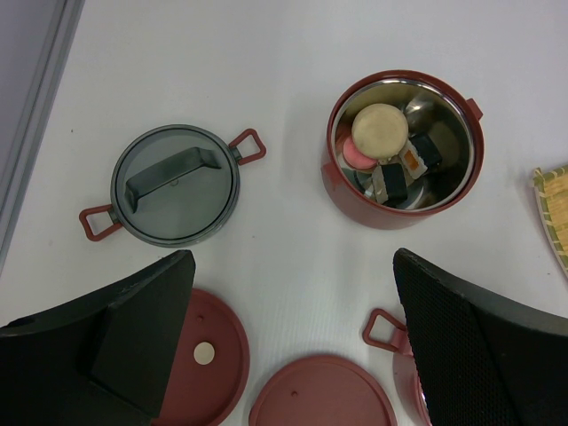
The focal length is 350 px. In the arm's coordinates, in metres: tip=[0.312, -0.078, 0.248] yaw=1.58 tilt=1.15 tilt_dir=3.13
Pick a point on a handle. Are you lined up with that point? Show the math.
Handle: pixel (101, 209)
Where the gripper would land, going straight down: (285, 291)
Error right in the image ≈ -0.205 m
Error up in the image ≈ 0.089 m
Image right, in the arm's axes = (cos(yaw), sin(yaw)) = (cos(1.58), sin(1.58)) = (-0.009, 1.000)
Image up, in the arm's axes = (-sin(yaw), cos(yaw)) = (-1.000, -0.009)
Move = error right × image right + error up × image up = -0.205 × (-0.009, 1.000) + 0.089 × (-1.000, -0.009) = (-0.087, -0.206) m
Goal = tip + move = (0.312, -0.078) + (-0.087, -0.206) = (0.225, -0.284) m
Distance to move = √((-0.087)² + (-0.206)²) = 0.224 m
Lined up (within 0.02 m)? 0.224 ≥ 0.02, so no
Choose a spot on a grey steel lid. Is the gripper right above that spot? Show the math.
Grey steel lid: pixel (174, 190)
Where the gripper would land, going straight down: (285, 291)
Error right in the image ≈ -0.124 m
Error up in the image ≈ 0.109 m
Image right, in the arm's axes = (cos(yaw), sin(yaw)) = (cos(1.58), sin(1.58)) = (-0.009, 1.000)
Image up, in the arm's axes = (-sin(yaw), cos(yaw)) = (-1.000, -0.009)
Move = error right × image right + error up × image up = -0.124 × (-0.009, 1.000) + 0.109 × (-1.000, -0.009) = (-0.108, -0.125) m
Goal = tip + move = (0.312, -0.078) + (-0.108, -0.125) = (0.204, -0.203) m
Distance to move = √((-0.108)² + (-0.125)²) = 0.165 m
Lined up (within 0.02 m)? 0.165 ≥ 0.02, so no
